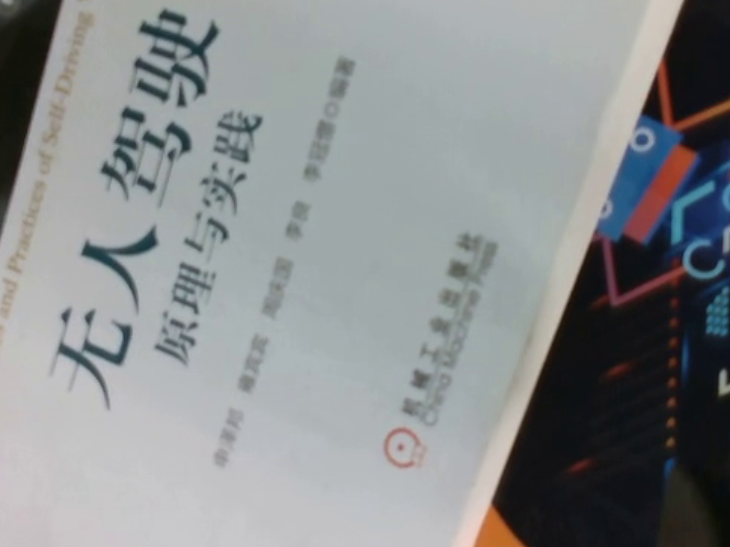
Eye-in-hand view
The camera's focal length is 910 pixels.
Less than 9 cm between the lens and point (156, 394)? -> No
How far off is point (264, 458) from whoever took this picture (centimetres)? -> 11.0 cm
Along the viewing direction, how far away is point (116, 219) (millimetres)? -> 114 mm
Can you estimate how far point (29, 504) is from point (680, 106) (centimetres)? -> 11.7 cm
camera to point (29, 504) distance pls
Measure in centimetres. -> 12.2 cm
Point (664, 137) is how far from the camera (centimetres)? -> 15.3 cm
